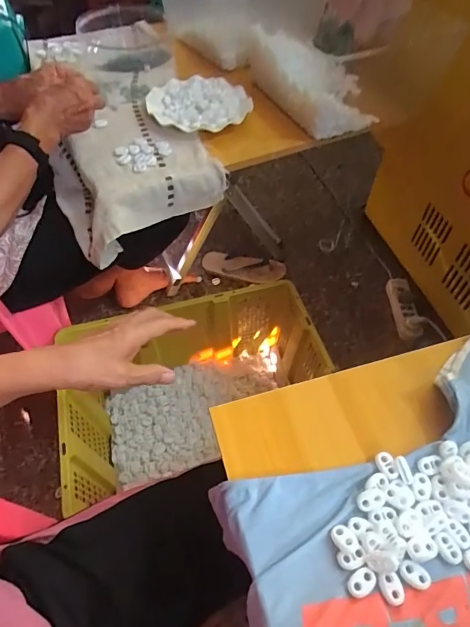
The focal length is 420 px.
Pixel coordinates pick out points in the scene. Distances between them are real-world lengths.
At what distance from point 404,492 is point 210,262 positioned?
3.031 ft

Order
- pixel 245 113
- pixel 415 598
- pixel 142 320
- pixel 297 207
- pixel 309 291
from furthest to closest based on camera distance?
pixel 297 207 > pixel 309 291 > pixel 245 113 > pixel 142 320 > pixel 415 598

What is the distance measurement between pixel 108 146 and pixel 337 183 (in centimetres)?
101.3

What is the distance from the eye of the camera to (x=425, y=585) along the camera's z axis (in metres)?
0.30

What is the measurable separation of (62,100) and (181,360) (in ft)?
1.79

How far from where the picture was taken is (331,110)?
2.266 feet

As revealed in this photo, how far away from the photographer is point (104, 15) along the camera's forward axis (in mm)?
912

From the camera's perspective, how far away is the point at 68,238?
27.66 inches

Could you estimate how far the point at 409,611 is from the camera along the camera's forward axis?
11.68 inches

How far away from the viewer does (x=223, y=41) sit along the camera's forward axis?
2.901 ft

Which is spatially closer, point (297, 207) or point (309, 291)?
point (309, 291)

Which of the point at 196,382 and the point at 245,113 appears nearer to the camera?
the point at 245,113

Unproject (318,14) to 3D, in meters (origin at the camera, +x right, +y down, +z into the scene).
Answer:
(0.182, -0.655, 0.908)

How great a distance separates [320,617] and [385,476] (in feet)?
0.38

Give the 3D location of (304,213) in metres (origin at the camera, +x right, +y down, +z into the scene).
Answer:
(0.233, -0.335, 1.385)

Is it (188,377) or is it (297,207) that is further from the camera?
(297,207)

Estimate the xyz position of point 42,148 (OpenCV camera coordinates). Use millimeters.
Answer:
(-281, -241, 608)

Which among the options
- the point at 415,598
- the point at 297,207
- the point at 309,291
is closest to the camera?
the point at 415,598

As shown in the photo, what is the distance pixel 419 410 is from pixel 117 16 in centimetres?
102.6

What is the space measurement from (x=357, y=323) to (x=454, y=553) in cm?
81.6

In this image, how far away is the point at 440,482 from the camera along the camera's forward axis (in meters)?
0.35

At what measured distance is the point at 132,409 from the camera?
0.91 m

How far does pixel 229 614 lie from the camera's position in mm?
695
